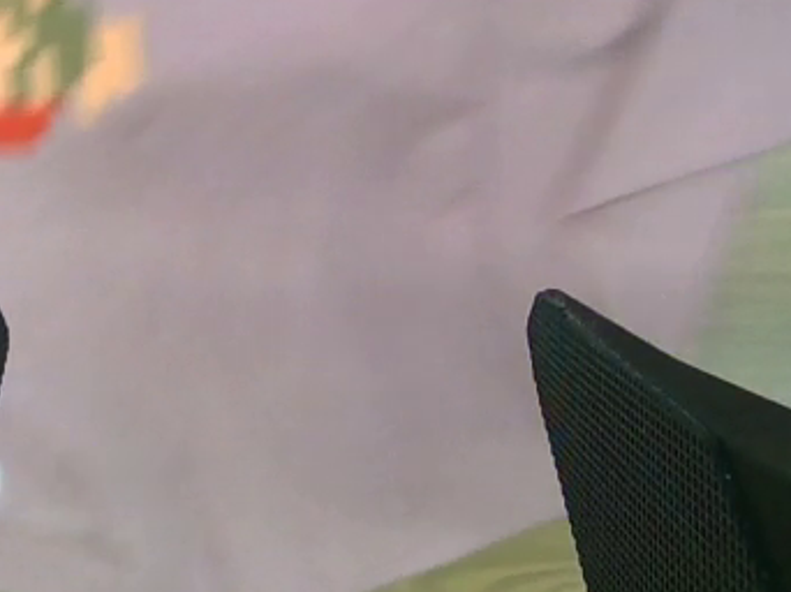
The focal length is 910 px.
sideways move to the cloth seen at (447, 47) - Right by 5 cm.
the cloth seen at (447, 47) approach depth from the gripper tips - 12 cm.
